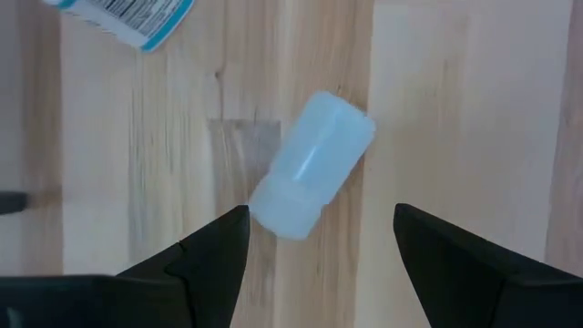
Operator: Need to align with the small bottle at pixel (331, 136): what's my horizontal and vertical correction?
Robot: right 0.2 inches and up 0.9 inches
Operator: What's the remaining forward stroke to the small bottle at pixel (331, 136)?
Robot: roughly 1.3 inches
